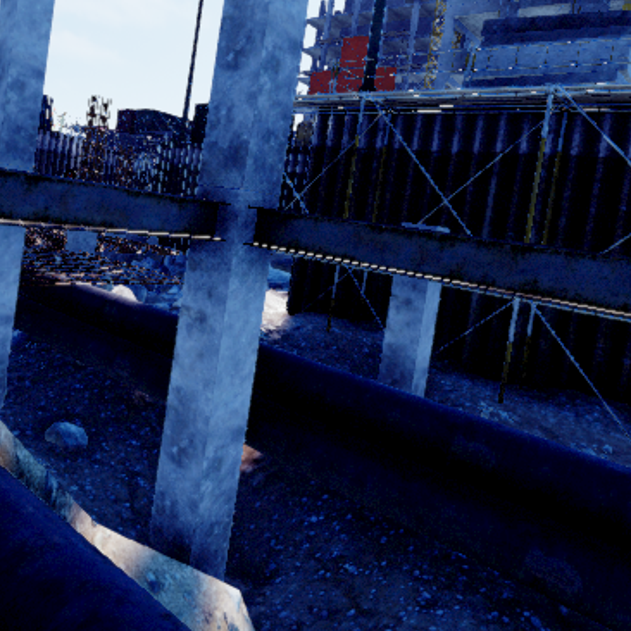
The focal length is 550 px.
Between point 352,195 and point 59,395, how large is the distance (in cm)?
892

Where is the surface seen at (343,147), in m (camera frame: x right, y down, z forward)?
(0.75, -4.70, 15.07)

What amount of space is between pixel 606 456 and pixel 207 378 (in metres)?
7.60

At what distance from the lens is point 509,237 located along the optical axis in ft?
43.0

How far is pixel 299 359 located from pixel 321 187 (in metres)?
8.66

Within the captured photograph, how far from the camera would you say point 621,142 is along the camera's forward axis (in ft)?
39.2

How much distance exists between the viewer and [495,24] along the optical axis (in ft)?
54.1

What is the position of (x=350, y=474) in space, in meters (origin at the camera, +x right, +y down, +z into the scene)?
(0.35, 1.82, 7.02)

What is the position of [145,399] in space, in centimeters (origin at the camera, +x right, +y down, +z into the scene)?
(-344, 164, 1104)

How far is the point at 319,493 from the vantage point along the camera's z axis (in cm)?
857

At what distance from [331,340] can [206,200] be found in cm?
892

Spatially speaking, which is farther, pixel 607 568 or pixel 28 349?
pixel 28 349

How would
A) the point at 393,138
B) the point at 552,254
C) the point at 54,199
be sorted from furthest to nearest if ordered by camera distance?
the point at 393,138 > the point at 552,254 > the point at 54,199

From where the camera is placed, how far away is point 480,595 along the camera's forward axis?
6578 mm

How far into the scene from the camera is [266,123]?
515cm

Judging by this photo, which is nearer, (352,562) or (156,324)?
(352,562)

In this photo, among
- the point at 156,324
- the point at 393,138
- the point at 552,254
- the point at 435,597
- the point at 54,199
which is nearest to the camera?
the point at 54,199

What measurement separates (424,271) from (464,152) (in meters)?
10.1

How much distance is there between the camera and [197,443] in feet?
18.3

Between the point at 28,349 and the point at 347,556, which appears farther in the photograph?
the point at 28,349

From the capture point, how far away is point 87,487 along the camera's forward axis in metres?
8.95

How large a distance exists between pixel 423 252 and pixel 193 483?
317cm

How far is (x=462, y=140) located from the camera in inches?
531
